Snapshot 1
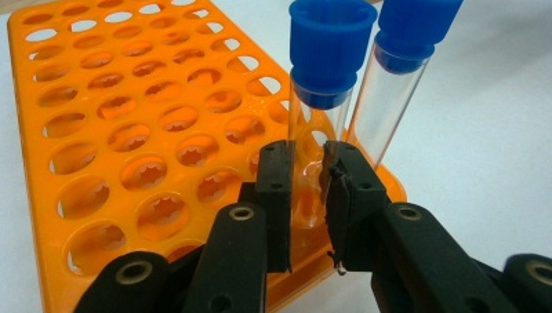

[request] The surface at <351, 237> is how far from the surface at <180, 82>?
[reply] 0.119 m
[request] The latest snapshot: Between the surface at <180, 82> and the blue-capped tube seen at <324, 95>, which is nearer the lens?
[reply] The blue-capped tube seen at <324, 95>
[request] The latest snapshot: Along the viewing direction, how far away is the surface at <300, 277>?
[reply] 0.085 m
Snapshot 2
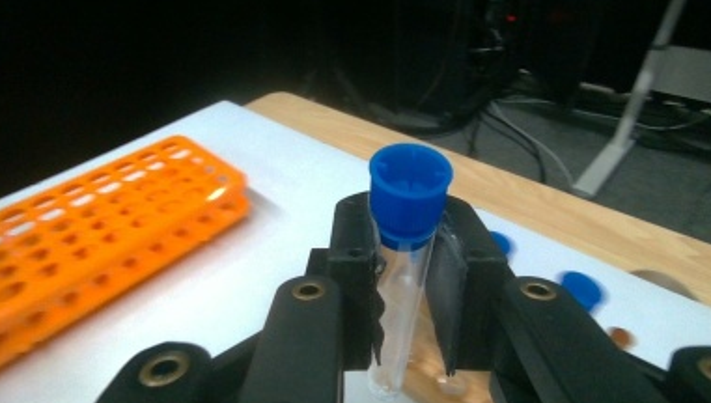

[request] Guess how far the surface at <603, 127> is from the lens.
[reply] 1.675 m
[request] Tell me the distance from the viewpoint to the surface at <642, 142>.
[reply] 1.567 m
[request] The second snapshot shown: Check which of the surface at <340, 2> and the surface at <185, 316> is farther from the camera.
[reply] The surface at <340, 2>
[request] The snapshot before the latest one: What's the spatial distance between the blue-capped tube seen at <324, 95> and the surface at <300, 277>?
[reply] 0.055 m
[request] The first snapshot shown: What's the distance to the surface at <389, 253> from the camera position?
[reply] 0.068 m
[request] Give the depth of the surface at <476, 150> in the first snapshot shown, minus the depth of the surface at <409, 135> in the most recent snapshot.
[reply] -1.449 m
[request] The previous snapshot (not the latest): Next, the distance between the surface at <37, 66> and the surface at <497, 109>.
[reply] 0.293 m
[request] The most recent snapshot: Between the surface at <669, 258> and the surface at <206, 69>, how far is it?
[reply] 1.287 m
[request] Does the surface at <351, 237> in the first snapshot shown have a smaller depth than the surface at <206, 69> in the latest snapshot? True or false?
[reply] True
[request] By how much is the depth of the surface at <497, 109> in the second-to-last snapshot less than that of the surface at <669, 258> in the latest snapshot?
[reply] 0.127 m
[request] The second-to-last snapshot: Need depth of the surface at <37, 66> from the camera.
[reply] 0.162 m
